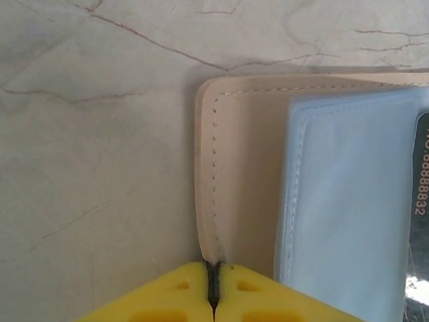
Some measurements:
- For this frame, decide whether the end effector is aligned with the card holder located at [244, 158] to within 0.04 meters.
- Yes.
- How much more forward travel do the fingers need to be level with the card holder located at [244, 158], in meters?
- 0.013 meters.
